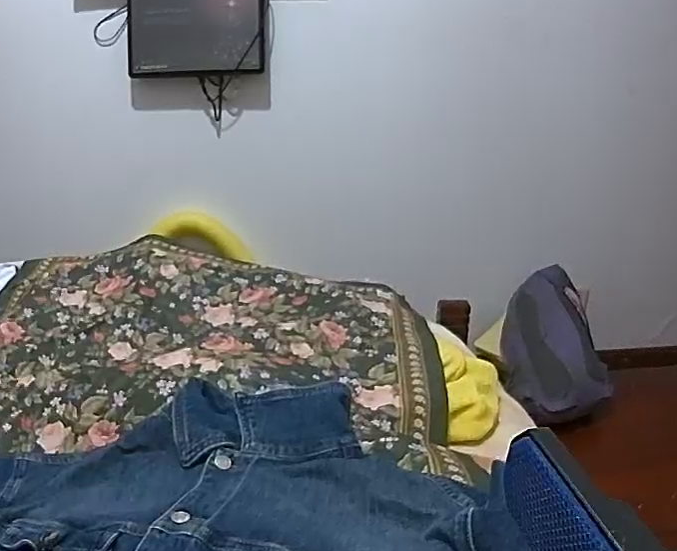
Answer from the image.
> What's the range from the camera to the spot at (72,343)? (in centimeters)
Roughly 90.5cm
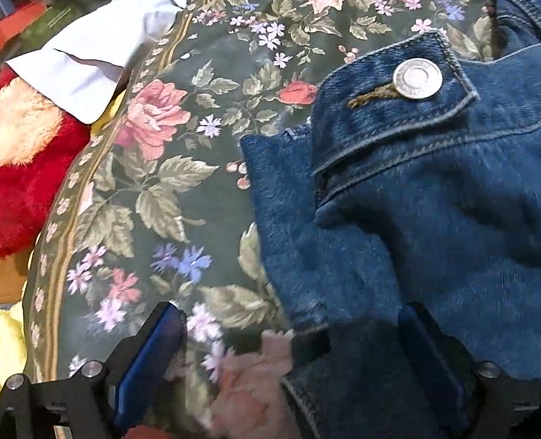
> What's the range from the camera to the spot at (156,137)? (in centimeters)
Roughly 16.1cm
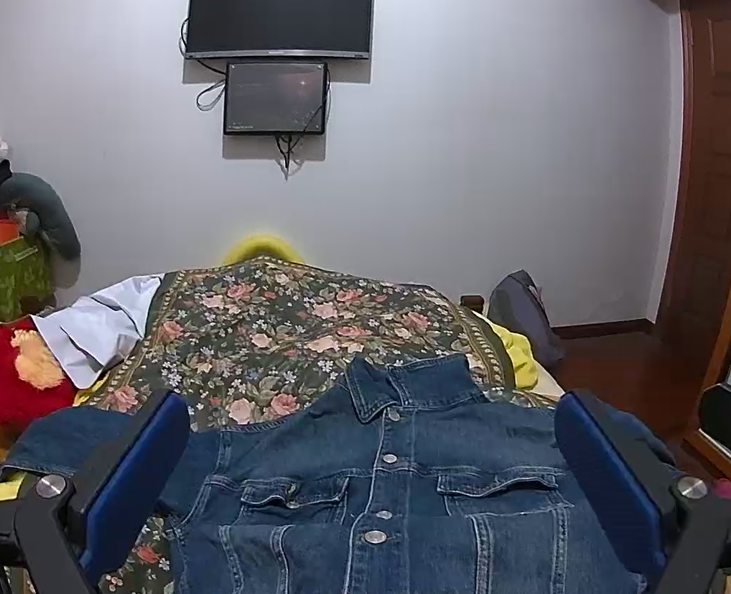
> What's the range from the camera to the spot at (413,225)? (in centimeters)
Roughly 190.3cm
